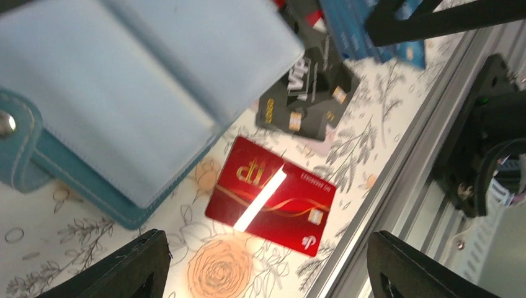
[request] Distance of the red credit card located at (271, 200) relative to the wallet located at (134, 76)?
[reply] 0.107 m
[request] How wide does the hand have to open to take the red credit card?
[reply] 0.052 m
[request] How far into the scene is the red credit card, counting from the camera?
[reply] 0.174 m
